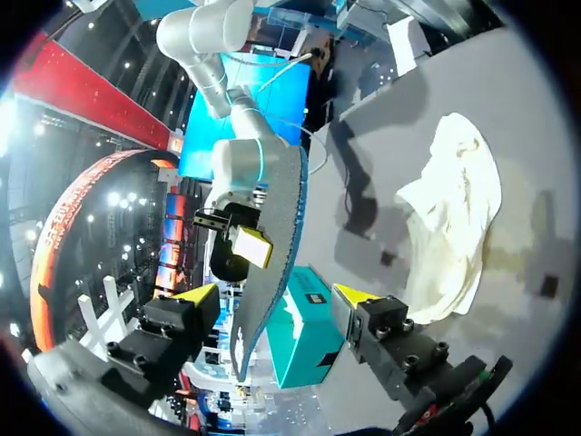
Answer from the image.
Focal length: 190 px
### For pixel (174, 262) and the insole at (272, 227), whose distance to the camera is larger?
pixel (174, 262)

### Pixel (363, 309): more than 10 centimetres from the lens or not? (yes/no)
no

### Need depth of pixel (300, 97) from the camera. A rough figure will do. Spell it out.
two hundred thirty-six centimetres

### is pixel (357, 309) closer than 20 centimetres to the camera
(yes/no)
yes

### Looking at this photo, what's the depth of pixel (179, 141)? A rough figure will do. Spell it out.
five hundred seventy-five centimetres

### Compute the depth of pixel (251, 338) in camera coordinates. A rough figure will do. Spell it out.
fourteen centimetres

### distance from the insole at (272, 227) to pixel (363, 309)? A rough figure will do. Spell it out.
ten centimetres

